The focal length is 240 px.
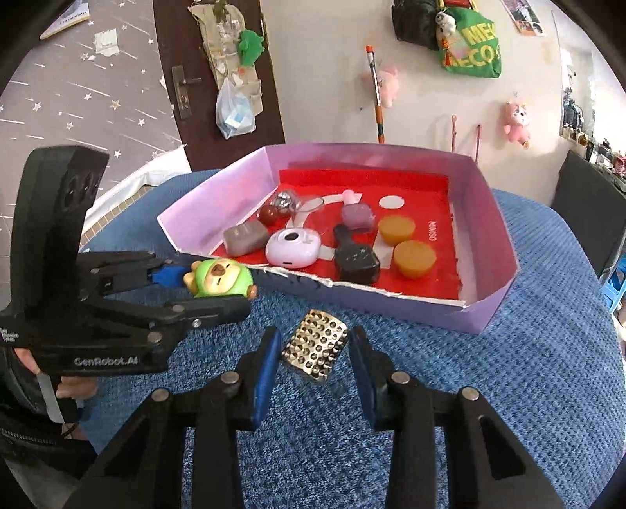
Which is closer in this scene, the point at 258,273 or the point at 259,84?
the point at 258,273

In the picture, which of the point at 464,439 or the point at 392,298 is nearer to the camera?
the point at 464,439

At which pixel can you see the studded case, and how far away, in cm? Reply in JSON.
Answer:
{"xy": [315, 347], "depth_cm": 10.4}

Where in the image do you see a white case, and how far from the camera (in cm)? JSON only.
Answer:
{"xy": [294, 249], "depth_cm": 21.2}

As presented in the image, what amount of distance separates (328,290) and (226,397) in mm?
112

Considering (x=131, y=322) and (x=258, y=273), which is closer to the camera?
(x=131, y=322)

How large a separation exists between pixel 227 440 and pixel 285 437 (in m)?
0.092

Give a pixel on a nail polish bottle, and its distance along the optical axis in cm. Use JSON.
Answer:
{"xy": [354, 259], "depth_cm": 19.7}

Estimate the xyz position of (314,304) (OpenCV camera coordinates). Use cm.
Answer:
(0.1, 2.6, 19.4)

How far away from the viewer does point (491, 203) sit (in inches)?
6.33

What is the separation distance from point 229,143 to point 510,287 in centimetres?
123.1

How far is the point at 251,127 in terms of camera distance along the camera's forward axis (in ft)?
3.197

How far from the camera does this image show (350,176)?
0.320 meters

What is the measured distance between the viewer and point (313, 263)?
0.715 ft

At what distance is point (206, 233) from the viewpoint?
0.283 m

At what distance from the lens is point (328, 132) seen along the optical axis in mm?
1303

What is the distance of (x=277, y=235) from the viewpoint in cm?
22.7

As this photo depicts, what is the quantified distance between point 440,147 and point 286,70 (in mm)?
1018

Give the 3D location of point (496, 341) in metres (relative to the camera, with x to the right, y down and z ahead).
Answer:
(0.140, 0.053, 0.139)

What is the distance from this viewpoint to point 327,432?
0.120 metres
